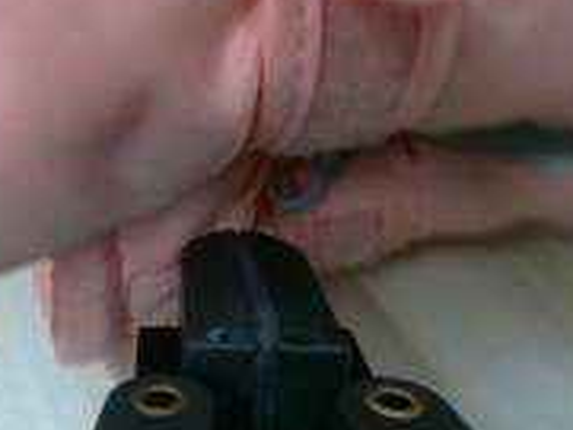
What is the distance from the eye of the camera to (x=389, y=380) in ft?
0.260

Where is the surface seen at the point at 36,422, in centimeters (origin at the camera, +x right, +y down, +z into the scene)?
(-4.7, 3.9, 12.2)

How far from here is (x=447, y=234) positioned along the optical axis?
0.439 ft

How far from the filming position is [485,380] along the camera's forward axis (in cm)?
12.3

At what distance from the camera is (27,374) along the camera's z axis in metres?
0.127

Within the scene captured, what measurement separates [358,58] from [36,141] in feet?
0.145

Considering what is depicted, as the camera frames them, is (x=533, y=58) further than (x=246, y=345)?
Yes

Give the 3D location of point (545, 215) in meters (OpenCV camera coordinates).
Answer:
(0.045, 0.000, 0.132)

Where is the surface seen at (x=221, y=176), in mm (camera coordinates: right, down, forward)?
(-9, -5, 94)

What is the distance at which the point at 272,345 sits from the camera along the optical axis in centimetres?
7.6

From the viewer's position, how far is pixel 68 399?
0.124 meters

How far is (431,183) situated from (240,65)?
5.1cm

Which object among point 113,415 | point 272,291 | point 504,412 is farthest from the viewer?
point 504,412

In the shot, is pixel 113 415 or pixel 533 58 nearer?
pixel 113 415

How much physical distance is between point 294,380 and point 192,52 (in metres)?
0.043

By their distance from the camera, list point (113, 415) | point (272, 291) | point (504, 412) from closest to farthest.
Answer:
point (113, 415) → point (272, 291) → point (504, 412)

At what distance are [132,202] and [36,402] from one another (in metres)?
0.062

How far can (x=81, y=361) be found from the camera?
0.108 meters

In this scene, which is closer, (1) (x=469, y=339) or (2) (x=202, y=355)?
(2) (x=202, y=355)

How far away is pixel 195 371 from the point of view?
7.5cm

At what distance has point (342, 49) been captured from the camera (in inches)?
3.74

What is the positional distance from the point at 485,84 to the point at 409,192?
2.8 centimetres

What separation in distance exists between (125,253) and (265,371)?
0.029m
